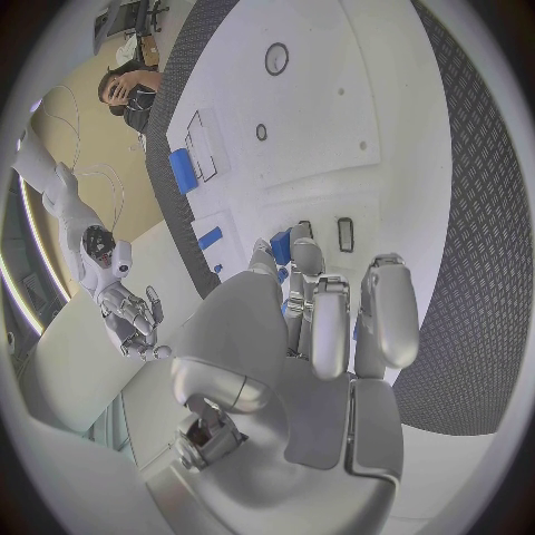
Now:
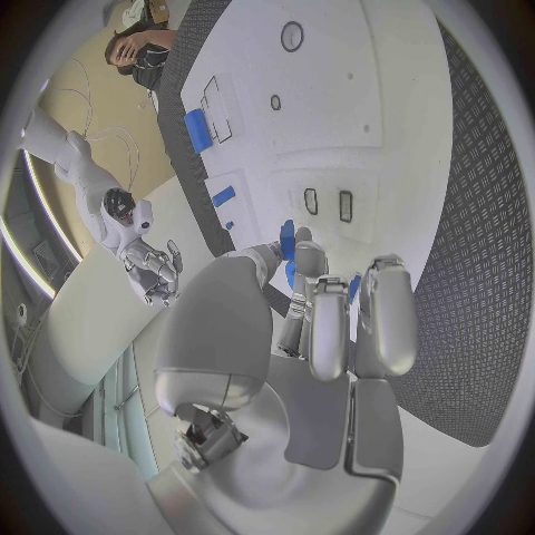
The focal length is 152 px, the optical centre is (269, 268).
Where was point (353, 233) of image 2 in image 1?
[355, 263]
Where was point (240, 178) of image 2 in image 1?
[227, 218]
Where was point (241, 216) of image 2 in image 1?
[230, 258]
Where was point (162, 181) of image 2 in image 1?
[150, 225]
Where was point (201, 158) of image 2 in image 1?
[187, 200]
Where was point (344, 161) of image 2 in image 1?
[341, 184]
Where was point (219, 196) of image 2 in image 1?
[205, 238]
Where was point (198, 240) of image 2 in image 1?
[188, 285]
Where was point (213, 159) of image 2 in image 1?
[199, 200]
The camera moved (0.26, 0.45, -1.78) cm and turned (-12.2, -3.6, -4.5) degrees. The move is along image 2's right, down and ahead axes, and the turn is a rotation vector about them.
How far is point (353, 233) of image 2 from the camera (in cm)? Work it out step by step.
In image 1: (355, 263)
Lens distortion: too large to triangulate
Estimated depth ≈ 12.2 cm
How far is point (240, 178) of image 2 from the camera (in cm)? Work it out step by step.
In image 1: (227, 218)
Lens distortion: too large to triangulate
Estimated depth ≈ 21.1 cm
